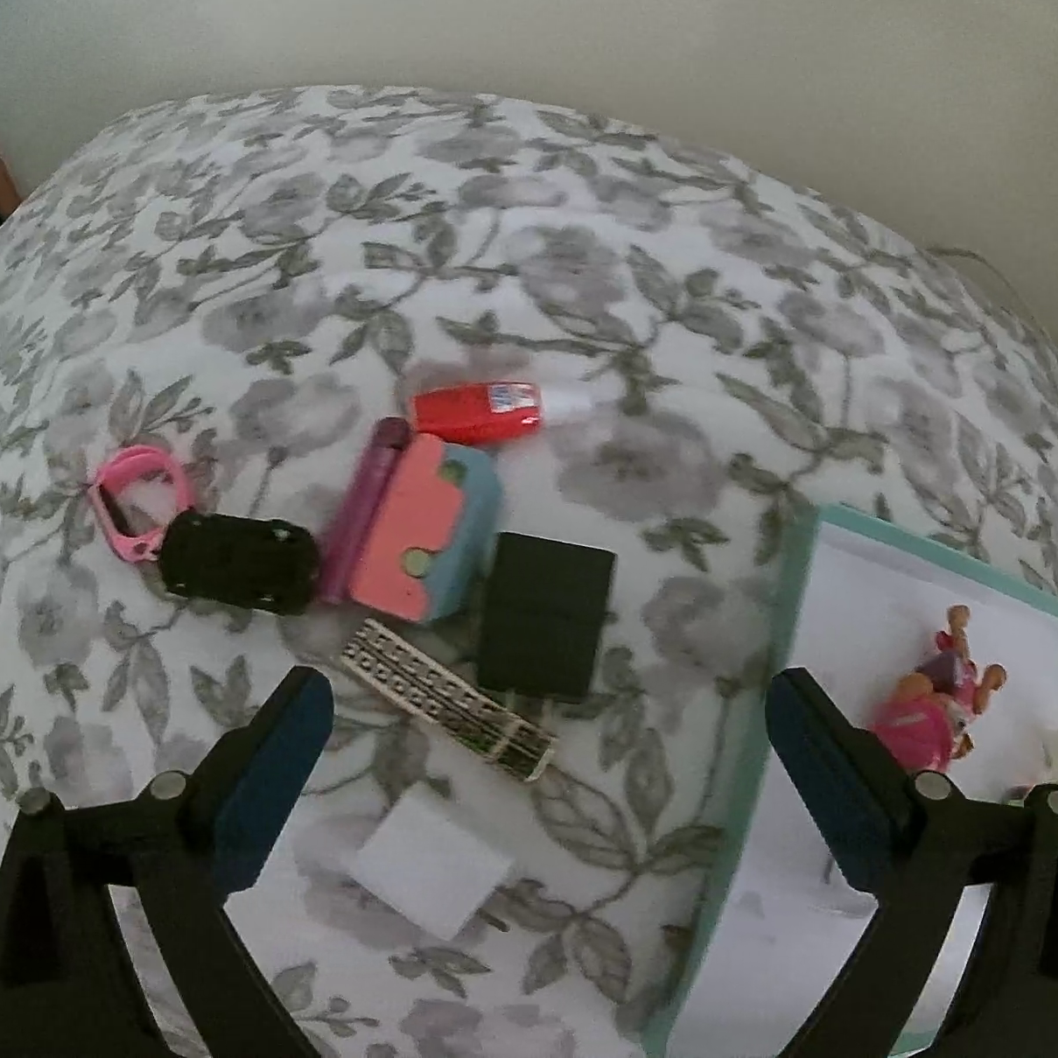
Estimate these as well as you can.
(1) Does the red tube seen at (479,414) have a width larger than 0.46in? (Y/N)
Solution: Y.
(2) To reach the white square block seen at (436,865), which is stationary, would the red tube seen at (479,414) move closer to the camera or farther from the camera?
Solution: Closer.
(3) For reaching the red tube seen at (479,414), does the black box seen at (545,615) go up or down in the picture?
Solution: Up.
